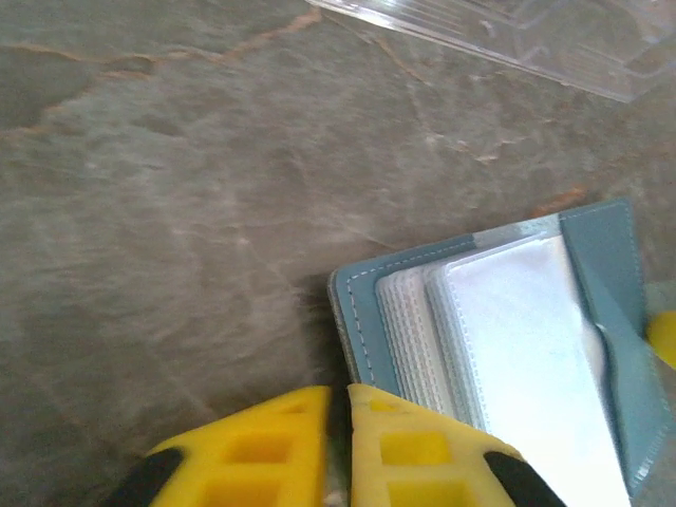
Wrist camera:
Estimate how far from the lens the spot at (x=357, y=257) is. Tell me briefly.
From the lens, the spot at (x=357, y=257) is about 111mm away.
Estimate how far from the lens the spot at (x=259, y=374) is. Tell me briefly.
From the lens, the spot at (x=259, y=374) is about 92mm away.
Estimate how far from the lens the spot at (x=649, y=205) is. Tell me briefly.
From the lens, the spot at (x=649, y=205) is about 214mm away.
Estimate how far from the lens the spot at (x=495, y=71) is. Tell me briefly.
From the lens, the spot at (x=495, y=71) is about 161mm away.
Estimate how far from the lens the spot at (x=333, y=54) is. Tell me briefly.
From the lens, the spot at (x=333, y=54) is about 119mm away.
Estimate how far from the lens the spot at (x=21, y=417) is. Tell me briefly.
From the lens, the spot at (x=21, y=417) is about 70mm away.
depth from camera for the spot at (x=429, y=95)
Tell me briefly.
The estimated depth of the spot at (x=429, y=95) from the camera is 138mm.
